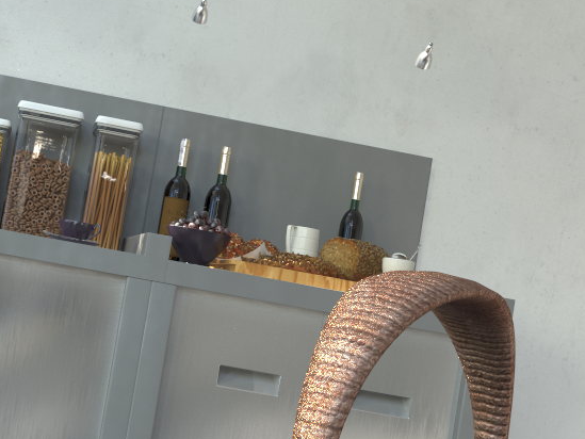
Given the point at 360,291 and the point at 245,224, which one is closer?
the point at 360,291

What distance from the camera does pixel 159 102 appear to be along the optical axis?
2.55 meters

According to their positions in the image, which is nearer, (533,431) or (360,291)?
(360,291)

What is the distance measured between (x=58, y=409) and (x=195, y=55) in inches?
43.7

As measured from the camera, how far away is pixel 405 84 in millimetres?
2740

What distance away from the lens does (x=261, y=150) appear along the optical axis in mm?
2609

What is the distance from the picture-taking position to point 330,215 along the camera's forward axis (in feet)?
8.71

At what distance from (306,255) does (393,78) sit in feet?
2.52

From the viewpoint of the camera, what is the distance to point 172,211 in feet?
8.00

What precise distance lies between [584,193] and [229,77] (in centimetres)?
107

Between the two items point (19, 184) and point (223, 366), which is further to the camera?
point (19, 184)

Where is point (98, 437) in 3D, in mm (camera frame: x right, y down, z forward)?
(-411, 463, 1932)

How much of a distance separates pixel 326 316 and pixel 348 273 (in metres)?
0.22

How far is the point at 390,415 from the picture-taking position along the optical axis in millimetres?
2110

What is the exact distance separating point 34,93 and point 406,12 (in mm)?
1075

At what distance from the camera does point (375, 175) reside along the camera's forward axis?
2.69 m

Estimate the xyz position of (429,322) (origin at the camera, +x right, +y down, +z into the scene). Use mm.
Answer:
(287, 223, 2115)

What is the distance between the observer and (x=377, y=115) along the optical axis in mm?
2715

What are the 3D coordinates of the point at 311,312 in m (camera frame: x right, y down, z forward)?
(0.04, 0.20, 2.07)

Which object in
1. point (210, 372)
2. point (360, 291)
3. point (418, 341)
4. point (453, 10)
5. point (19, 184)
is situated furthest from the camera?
point (453, 10)

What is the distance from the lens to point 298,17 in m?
2.67

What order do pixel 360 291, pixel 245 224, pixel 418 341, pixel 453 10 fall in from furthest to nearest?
1. pixel 453 10
2. pixel 245 224
3. pixel 418 341
4. pixel 360 291

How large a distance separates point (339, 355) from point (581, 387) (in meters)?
2.70
